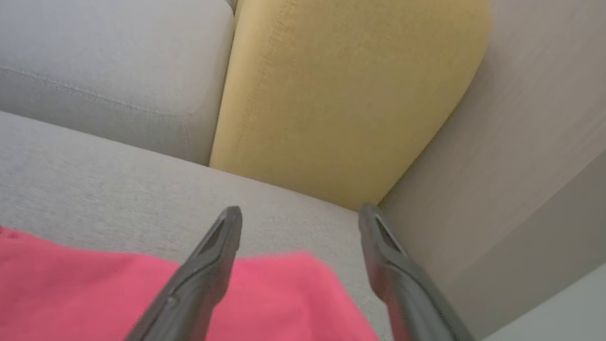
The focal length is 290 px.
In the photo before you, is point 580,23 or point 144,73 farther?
point 144,73

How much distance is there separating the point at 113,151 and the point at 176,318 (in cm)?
28.3

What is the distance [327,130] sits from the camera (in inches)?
16.31

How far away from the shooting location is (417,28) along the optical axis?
0.356m

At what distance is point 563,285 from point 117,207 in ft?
1.938

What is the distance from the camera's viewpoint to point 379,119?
41.4 cm

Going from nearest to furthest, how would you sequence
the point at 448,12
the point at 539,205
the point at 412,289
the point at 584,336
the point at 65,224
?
the point at 412,289, the point at 65,224, the point at 539,205, the point at 448,12, the point at 584,336

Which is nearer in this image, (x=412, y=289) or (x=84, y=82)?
(x=412, y=289)

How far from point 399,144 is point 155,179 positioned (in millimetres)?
337

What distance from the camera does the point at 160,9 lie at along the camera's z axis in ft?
2.393

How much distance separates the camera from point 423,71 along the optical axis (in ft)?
1.260

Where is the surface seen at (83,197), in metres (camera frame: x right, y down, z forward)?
(-0.170, 0.021, 0.218)

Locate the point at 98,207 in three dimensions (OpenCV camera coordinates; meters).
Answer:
(-0.156, 0.028, 0.216)

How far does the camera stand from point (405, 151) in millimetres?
458

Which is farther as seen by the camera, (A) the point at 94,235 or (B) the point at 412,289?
(A) the point at 94,235

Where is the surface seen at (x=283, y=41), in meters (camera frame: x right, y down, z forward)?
(-0.023, -0.151, 0.355)

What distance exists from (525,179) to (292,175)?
0.298 meters

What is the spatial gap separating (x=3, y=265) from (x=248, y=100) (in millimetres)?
313

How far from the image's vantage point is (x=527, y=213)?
0.328 metres

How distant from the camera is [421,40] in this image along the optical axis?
0.364 metres

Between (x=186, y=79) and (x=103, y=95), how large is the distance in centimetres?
15.3

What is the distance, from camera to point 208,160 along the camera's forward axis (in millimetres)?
521

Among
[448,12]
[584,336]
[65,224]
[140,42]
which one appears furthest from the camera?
[140,42]
